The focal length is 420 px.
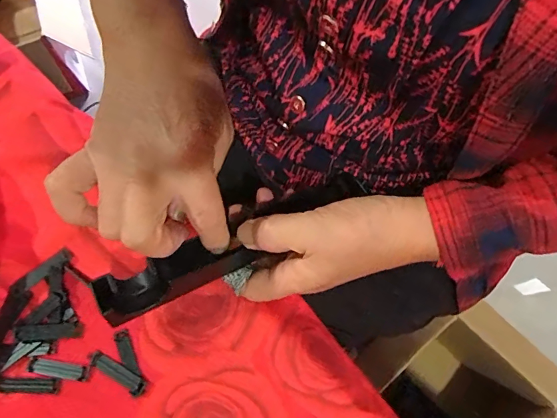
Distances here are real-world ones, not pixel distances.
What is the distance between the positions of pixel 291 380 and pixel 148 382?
9.9cm

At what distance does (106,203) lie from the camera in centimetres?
23.3

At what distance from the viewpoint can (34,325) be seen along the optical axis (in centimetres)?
30.6

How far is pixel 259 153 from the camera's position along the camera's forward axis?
1.195ft

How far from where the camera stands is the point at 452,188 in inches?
10.38

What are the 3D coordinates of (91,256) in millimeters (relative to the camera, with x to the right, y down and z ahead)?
(-143, 36, 324)

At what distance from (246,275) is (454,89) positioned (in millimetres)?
180

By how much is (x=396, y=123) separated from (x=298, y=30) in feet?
0.282

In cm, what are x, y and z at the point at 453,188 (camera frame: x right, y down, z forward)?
(11.0, -1.3, 26.3)

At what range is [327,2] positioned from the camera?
0.685 feet

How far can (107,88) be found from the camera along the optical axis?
0.251 m

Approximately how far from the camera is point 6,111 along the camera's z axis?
0.371 meters

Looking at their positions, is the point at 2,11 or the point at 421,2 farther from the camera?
the point at 2,11

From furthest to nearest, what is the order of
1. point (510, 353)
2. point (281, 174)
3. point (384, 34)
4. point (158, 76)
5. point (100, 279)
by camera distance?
point (510, 353) > point (281, 174) > point (100, 279) > point (158, 76) > point (384, 34)

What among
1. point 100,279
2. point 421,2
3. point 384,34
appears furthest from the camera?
point 100,279

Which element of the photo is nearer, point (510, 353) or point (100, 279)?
point (100, 279)

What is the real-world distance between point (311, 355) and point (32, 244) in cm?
22.9

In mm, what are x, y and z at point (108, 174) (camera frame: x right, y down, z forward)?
(-92, -19, 232)

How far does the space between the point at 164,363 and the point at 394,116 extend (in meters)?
0.225

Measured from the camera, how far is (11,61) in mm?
399

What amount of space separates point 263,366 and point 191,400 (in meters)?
0.053

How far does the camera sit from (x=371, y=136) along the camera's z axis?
0.864 ft
